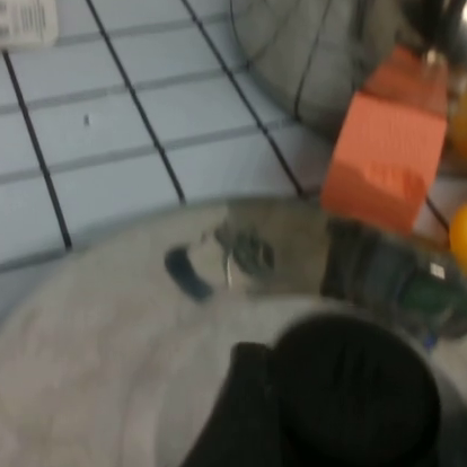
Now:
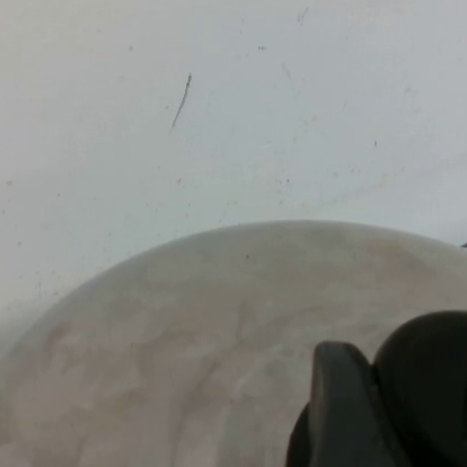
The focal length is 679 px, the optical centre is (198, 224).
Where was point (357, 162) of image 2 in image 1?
out of view
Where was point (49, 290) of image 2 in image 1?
out of view
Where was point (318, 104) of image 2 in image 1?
out of view
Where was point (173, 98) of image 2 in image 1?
out of view
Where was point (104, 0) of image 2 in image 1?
out of view
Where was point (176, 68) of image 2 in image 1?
out of view
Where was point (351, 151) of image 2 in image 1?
out of view
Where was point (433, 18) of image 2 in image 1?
out of view
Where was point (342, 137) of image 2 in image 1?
out of view
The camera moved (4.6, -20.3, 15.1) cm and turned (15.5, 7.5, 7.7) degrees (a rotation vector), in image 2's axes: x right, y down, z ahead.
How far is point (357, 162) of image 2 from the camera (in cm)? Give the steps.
In image 1: out of view, so can't triangulate
Depth ≈ 40.3 cm
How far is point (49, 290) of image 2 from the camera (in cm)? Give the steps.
In image 1: out of view, so can't triangulate
Depth ≈ 31.6 cm
